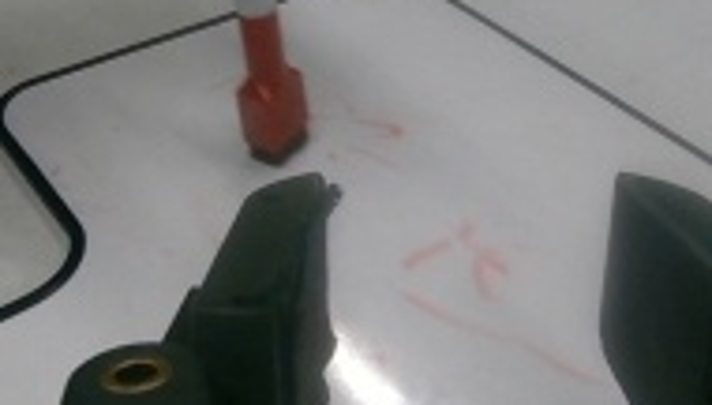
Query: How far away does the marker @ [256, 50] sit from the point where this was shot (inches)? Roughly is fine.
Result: 8 inches
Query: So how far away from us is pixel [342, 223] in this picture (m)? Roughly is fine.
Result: 0.21 meters
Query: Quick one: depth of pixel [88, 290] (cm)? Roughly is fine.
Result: 19 centimeters
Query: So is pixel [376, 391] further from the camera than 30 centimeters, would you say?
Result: No
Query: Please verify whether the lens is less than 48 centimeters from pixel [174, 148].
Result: Yes
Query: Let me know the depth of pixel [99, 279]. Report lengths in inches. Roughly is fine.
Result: 8 inches
